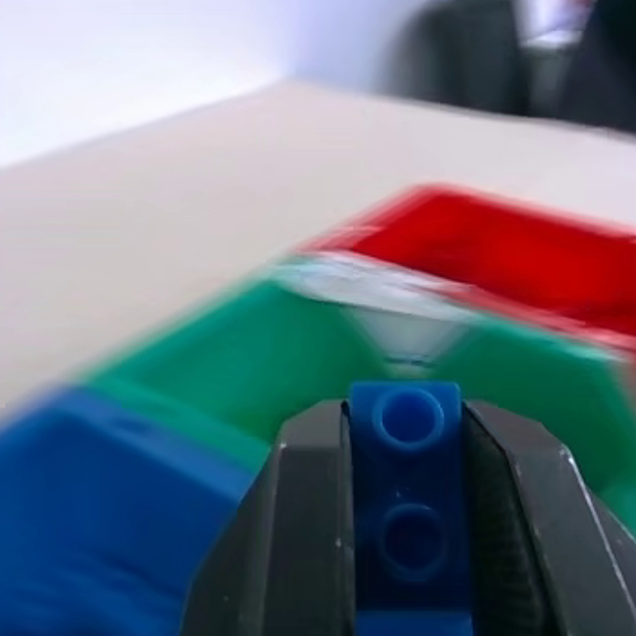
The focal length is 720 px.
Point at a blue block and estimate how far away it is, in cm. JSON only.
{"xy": [403, 423], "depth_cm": 9.0}
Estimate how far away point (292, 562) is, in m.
0.063
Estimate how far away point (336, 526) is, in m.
0.066
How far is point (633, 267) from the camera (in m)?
0.353
